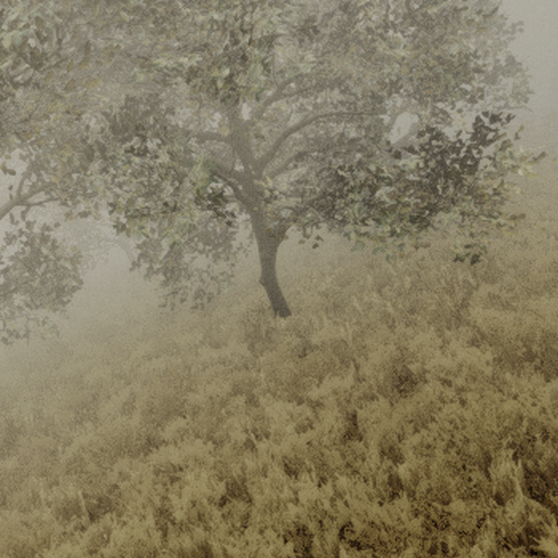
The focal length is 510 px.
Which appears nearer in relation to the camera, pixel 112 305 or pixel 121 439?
pixel 121 439

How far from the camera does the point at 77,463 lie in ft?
23.3

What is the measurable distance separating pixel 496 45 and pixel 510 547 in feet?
55.2

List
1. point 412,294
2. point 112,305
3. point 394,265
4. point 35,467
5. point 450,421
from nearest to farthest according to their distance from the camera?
point 450,421, point 35,467, point 412,294, point 394,265, point 112,305

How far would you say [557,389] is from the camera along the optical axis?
5.76m

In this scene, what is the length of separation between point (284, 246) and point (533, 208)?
9.83m

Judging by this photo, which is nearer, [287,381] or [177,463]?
[177,463]

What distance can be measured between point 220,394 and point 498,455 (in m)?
3.60

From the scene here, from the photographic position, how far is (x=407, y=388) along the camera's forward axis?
23.7ft

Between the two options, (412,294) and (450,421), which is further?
(412,294)

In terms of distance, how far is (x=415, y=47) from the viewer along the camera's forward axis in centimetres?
897

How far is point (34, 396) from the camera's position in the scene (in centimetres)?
1057

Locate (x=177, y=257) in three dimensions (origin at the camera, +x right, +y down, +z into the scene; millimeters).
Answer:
(-2656, -584, 12937)

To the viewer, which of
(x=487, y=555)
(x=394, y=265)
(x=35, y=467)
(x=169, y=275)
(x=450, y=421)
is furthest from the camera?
(x=169, y=275)

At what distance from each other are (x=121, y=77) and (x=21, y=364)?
8046mm

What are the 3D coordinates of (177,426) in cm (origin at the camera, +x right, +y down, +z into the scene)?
(-140, 193, 701)

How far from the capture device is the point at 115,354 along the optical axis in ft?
38.7

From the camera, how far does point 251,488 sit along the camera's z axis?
5.25 metres

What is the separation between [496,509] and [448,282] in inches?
205

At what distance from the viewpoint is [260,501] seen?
483 cm

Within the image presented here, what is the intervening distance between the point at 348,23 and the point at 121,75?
4.68m

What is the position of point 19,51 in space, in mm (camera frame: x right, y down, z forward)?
(-2997, -2619, 5237)

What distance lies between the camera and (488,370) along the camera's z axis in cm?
617
